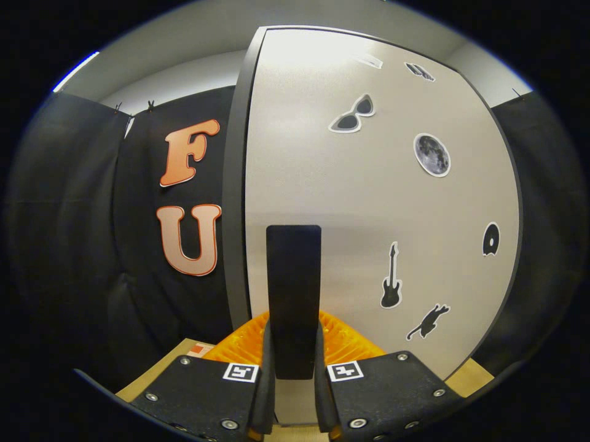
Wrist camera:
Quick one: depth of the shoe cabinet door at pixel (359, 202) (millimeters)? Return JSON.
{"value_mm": 141}

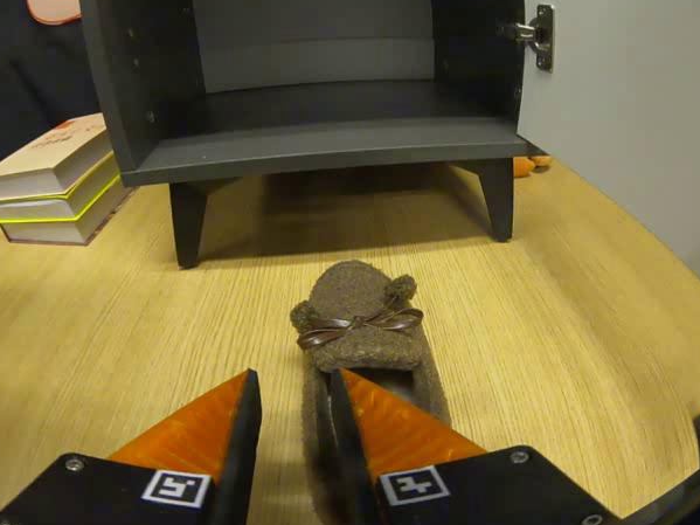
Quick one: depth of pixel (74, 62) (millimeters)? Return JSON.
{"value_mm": 465}

